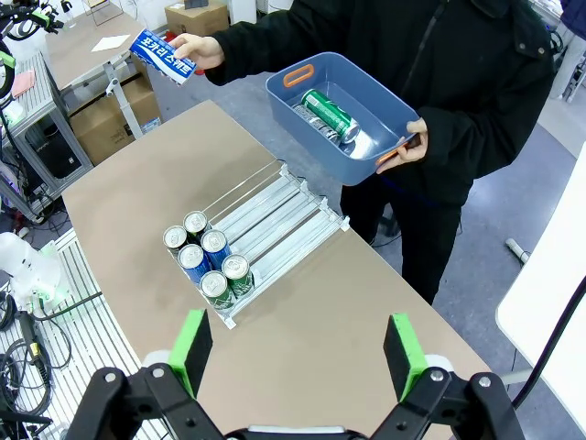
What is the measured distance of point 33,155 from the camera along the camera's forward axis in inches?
56.66

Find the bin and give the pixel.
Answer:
(295,103)

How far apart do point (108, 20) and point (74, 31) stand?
10.96 inches

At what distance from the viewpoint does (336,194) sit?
6.420ft

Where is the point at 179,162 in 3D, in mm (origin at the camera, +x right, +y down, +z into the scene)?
(-331, -194, 919)

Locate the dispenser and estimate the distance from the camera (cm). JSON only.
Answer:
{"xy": [275, 211], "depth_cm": 83.4}

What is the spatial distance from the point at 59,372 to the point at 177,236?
609 millimetres

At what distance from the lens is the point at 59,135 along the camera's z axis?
1.740 metres

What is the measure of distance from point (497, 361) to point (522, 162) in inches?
62.23

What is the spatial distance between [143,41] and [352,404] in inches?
33.87

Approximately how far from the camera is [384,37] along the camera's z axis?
62.6 cm

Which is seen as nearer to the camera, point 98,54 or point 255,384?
point 255,384

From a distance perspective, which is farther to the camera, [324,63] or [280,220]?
[280,220]

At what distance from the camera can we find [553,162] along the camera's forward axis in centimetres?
216.0

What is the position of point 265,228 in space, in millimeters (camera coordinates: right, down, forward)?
(-65, 0, 811)

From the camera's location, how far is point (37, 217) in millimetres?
1741

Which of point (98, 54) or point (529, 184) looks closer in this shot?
point (98, 54)

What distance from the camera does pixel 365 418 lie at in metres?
0.599

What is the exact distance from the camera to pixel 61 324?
79.9cm
